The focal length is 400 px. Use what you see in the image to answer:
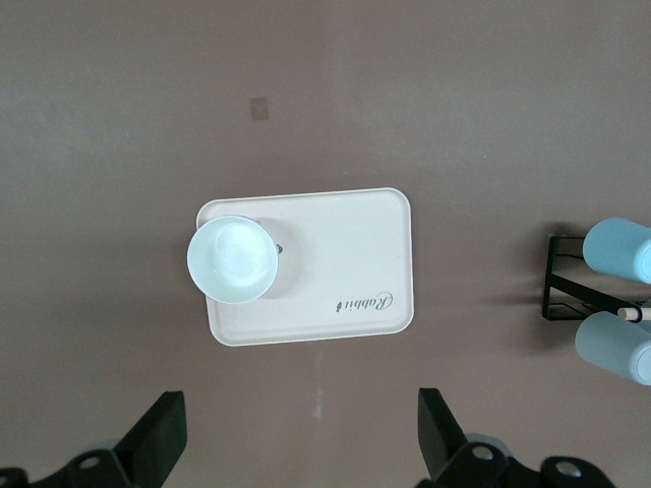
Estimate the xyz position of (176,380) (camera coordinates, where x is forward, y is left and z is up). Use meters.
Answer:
(0.606, 0.235, -0.205)

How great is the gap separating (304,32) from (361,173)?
0.669 feet

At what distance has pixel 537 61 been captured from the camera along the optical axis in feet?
1.792

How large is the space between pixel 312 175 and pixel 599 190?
0.428 m

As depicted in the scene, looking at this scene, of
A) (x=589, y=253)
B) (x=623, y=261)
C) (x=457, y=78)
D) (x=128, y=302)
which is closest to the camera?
(x=623, y=261)

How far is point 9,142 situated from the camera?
0.537 metres

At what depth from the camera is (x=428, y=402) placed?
5.36 inches

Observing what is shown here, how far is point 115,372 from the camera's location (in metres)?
0.600

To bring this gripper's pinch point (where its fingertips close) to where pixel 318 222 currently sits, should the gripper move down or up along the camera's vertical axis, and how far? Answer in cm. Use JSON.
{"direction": "up", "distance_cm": 10.0}

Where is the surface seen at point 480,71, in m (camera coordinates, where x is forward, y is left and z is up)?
(0.545, -0.212, 0.246)

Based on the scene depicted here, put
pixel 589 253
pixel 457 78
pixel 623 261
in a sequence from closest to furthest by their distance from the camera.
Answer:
pixel 623 261
pixel 589 253
pixel 457 78

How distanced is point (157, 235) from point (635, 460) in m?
0.859

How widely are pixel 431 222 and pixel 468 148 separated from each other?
11.6 centimetres

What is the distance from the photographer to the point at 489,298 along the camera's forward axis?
60.5 cm

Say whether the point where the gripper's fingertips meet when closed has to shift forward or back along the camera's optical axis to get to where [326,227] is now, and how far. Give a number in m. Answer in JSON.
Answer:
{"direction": "forward", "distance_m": 0.409}

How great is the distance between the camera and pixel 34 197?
21.67 inches

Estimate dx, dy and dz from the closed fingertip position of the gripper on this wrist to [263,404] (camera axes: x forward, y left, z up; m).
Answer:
(0.455, 0.092, -0.183)

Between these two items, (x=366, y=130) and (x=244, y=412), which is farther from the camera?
(x=244, y=412)

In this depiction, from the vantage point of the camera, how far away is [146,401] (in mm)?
610

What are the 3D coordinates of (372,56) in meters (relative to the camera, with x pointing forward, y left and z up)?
(0.536, -0.060, 0.263)

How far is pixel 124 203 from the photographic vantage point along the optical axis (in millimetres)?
557

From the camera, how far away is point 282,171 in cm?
55.8

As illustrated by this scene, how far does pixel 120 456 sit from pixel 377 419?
1.901ft

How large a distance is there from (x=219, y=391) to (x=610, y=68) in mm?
746

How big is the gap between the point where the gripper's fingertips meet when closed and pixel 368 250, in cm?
42.7

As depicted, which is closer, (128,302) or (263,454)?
(128,302)

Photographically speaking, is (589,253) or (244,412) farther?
(244,412)
